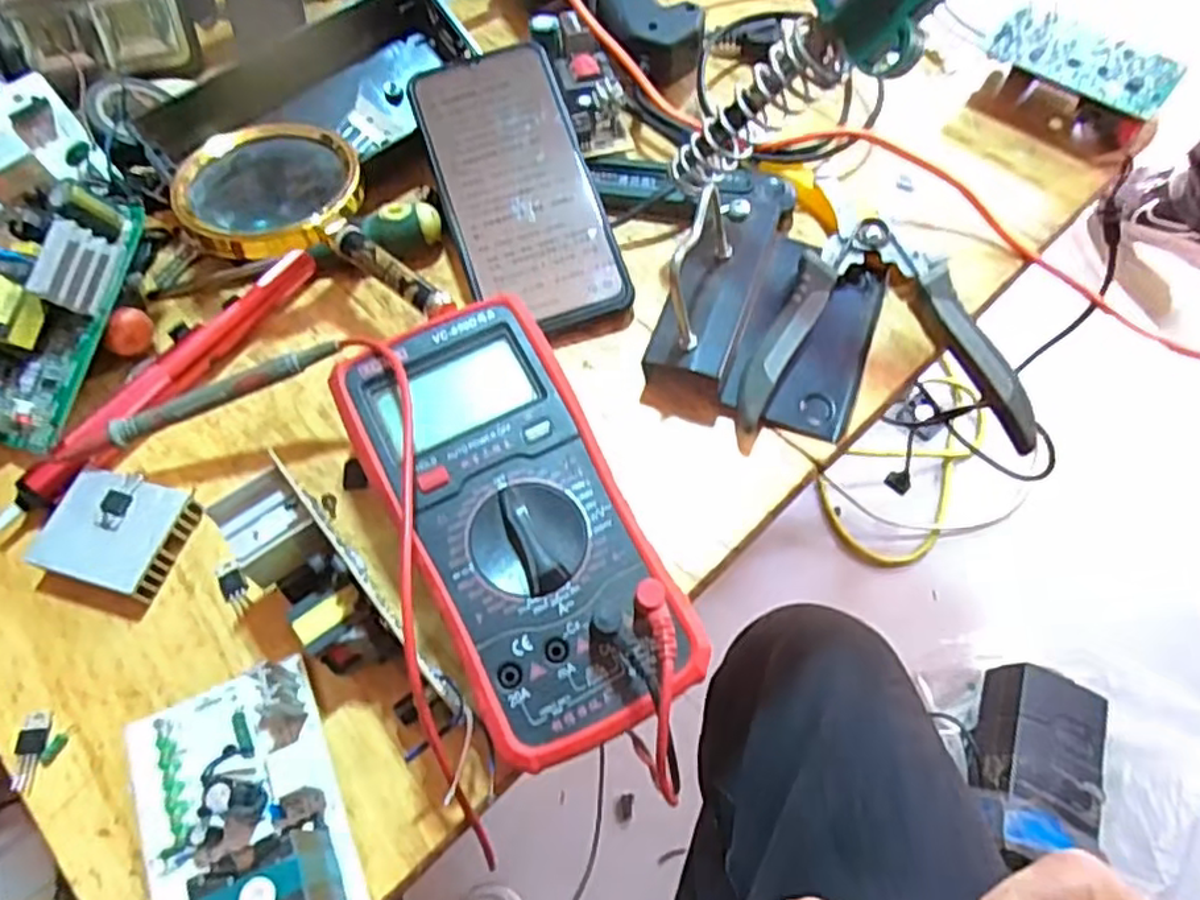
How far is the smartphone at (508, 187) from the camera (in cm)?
39.7
